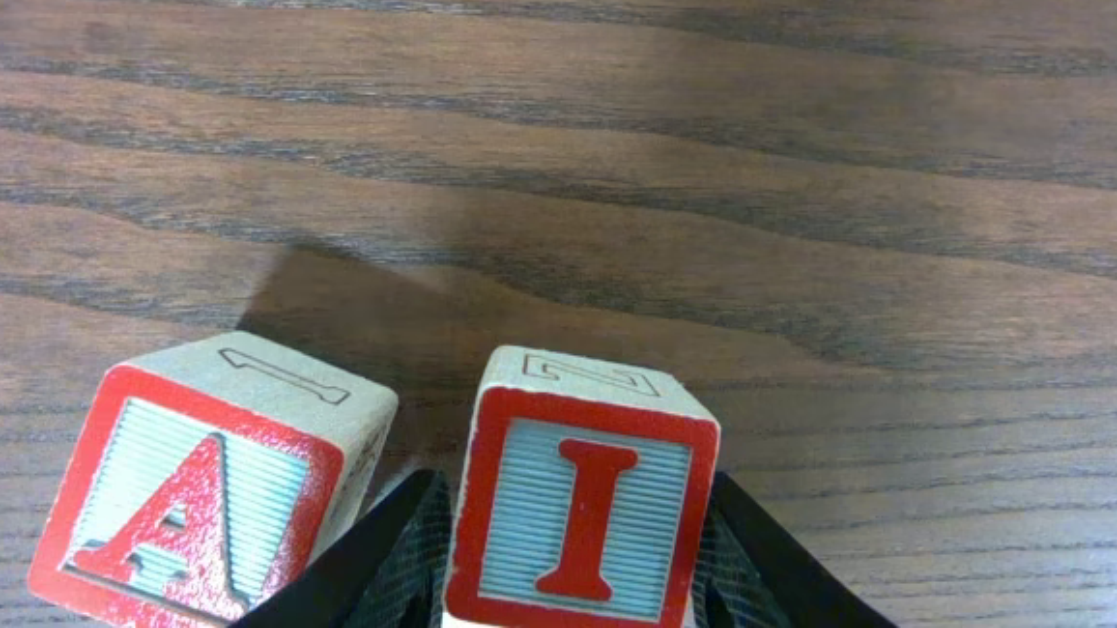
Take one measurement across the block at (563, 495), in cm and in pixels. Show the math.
True span ≈ 3.0 cm
Edge pixels: (462, 478), (702, 519)
Apparent span = √((702 - 462)² + (519 - 478)²) = 243 px
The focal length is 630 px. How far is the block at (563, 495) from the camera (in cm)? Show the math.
Distance = focal length · true span / apparent span = 630 · 3.0 / 243 = 7.8 cm
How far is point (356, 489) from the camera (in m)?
0.090
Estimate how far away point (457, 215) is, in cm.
10.2
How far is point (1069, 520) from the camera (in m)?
0.111
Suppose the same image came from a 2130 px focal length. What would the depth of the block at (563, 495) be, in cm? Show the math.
Distance = focal length · true span / apparent span = 2130 · 3.0 / 243 = 26.3 cm
